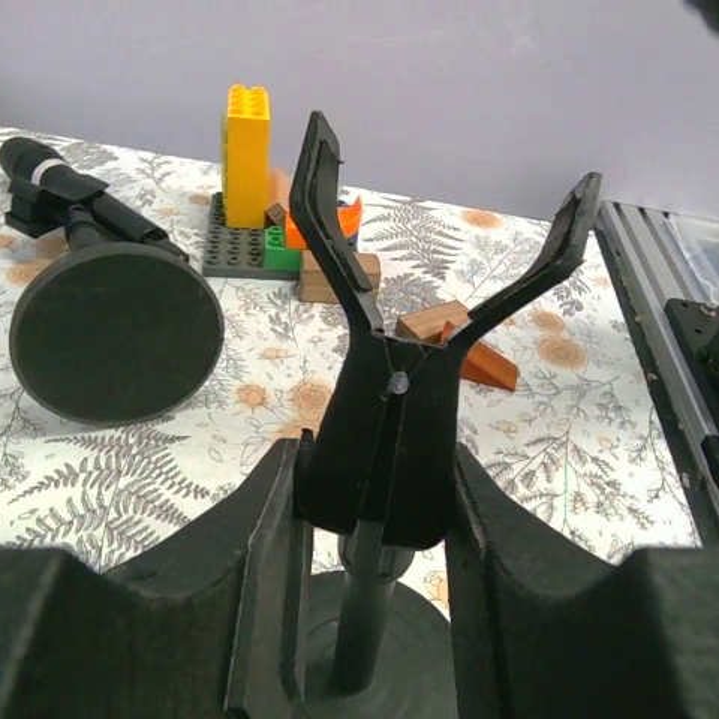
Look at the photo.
In a horizontally flipped print of this photo, which half, right or left, should you tell a friend to check for the round-based black holder at [116, 333]? -> right
Imagine arms parked at each side of the frame. Which arm, right or left, would need to stretch less to reach the orange block at [492, 370]? -> right
